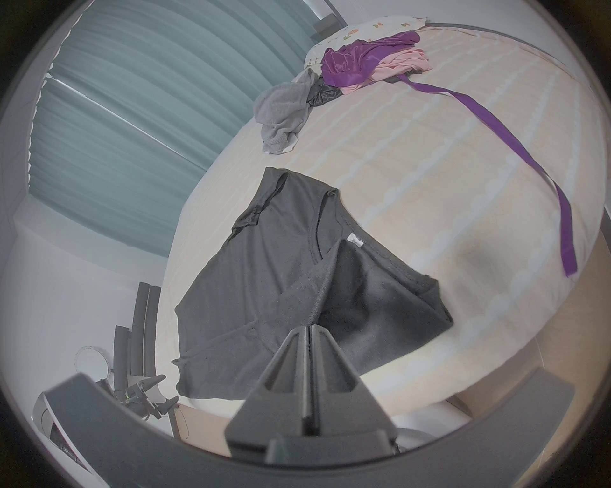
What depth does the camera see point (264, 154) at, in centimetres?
45.3
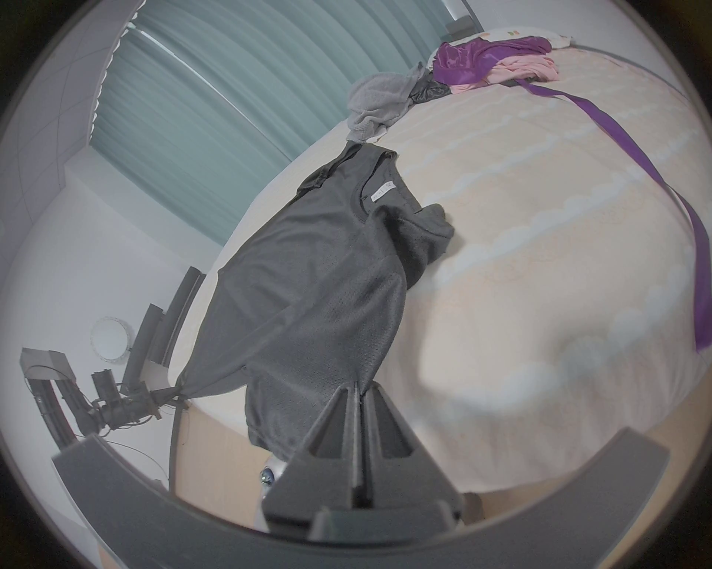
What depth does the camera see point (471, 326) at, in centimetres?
9.0
